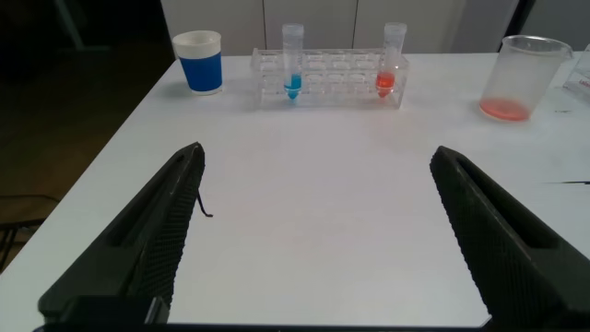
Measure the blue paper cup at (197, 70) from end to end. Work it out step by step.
Real span ≈ 10.9 cm
Edge pixels: (196, 30), (198, 94)
Span in the image = √((198 - 196)² + (94 - 30)²) = 64 px
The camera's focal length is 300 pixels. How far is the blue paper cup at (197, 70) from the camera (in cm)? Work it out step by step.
Distance = focal length × real span / span in the image = 300 × 10.9 / 64 = 51.1 cm
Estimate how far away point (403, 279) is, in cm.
26.1
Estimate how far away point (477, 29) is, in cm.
119.9
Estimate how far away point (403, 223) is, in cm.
30.7
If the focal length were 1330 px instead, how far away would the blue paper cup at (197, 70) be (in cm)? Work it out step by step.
Distance = focal length × real span / span in the image = 1330 × 10.9 / 64 = 226.5 cm
